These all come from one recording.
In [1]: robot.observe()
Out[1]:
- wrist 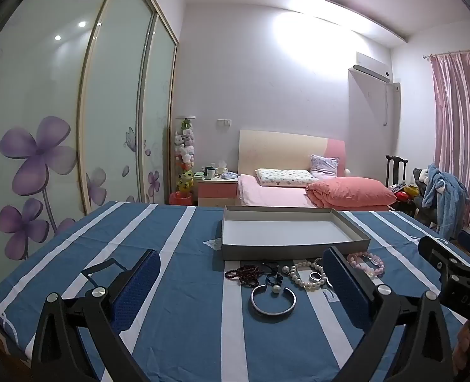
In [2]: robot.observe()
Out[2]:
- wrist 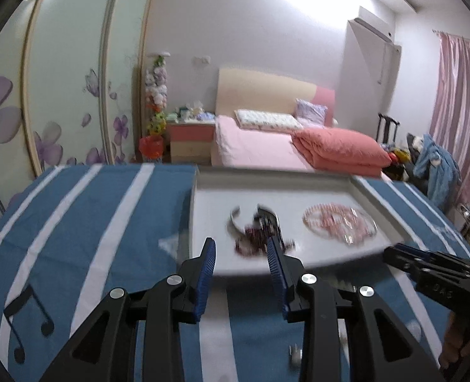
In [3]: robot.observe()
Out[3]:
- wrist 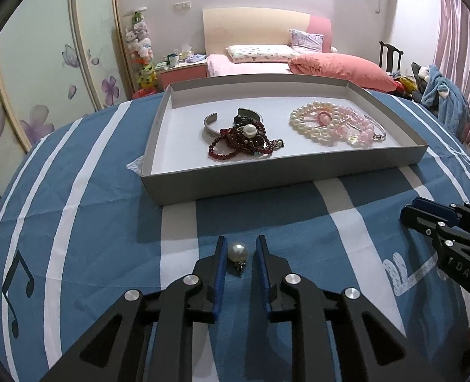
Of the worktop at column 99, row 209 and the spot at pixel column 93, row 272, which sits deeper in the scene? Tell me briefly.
The worktop at column 99, row 209 is further.
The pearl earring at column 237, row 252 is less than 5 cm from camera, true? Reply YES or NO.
NO
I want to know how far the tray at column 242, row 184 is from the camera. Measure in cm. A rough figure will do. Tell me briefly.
Close to 15 cm.
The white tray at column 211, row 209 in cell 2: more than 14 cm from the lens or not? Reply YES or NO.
YES
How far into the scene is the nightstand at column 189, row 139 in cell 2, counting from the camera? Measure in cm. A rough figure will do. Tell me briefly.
About 192 cm from the camera.
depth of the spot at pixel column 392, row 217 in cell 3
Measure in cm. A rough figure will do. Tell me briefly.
Approximately 14 cm.
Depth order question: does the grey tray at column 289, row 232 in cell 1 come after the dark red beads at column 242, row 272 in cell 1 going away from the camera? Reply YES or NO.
YES
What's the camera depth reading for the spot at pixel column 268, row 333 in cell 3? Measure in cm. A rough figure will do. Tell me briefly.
Somewhere near 9 cm.
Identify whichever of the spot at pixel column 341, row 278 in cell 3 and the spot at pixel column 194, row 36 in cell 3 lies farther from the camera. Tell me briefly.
The spot at pixel column 194, row 36 in cell 3 lies farther out.
